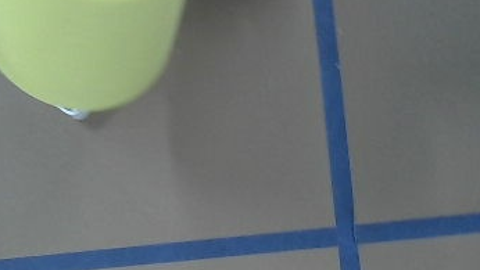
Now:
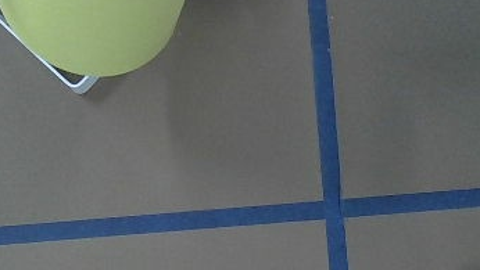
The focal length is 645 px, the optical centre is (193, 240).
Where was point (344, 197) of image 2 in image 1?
[358, 222]
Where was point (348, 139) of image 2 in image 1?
[361, 160]
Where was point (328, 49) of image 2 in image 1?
[337, 65]
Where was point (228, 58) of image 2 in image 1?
[231, 78]
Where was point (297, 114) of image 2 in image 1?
[306, 135]
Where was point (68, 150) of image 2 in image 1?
[67, 178]
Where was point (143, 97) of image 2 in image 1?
[143, 121]
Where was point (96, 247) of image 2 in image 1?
out of view
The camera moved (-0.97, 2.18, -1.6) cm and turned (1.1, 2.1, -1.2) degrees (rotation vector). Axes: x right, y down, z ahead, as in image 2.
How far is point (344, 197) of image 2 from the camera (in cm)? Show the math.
Same point in image 1: (358, 222)
Lens distortion: small
Corrected for the turn = (358, 222) rotated by (-1.1, -2.1, 1.2) degrees = (333, 238)
Disparity in y = 238 − 197 = 41 px
Pixels from centre = 238 − 240 = -2 px
Depth = (focal length × move down − pixels from centre × move ahead) / disparity = (645 × 2.18 − (-2) × (-1.6)) / 41 = (1406.1 − 3.2) / 41 = 1402.9 / 41 = 34.2 cm
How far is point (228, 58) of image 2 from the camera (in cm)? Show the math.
Same point in image 1: (231, 78)
Lens distortion: small
Corrected for the turn = (231, 78) rotated by (-1.1, -2.1, 1.2) degrees = (210, 92)
Disparity in y = 92 − 58 = 34 px
Pixels from centre = 92 − 240 = -148 px
Depth = (focal length × move down − pixels from centre × move ahead) / disparity = (645 × 2.18 − (-148) × (-1.6)) / 34 = (1406.1 − 236.8) / 34 = 1169.3 / 34 = 34.4 cm
